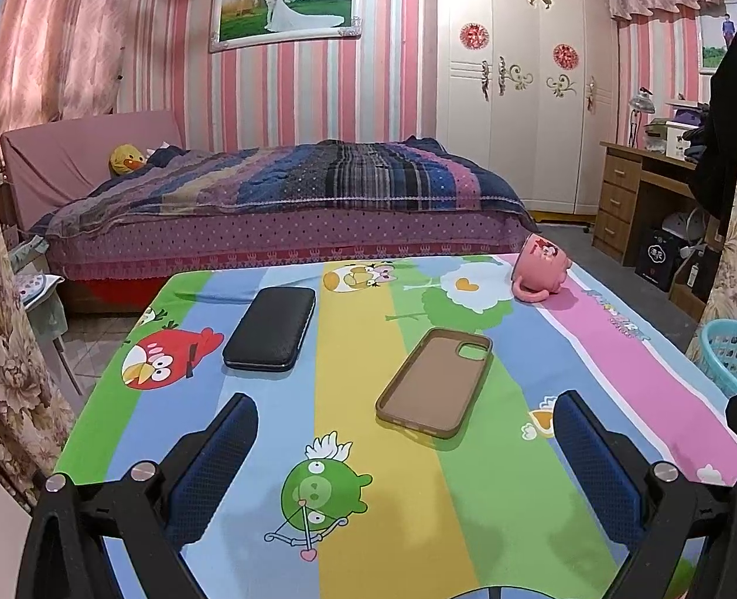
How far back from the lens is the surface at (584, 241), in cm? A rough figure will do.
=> 223cm
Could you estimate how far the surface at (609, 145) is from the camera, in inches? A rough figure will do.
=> 70in
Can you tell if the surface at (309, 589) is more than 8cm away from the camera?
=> Yes
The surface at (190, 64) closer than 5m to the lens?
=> Yes
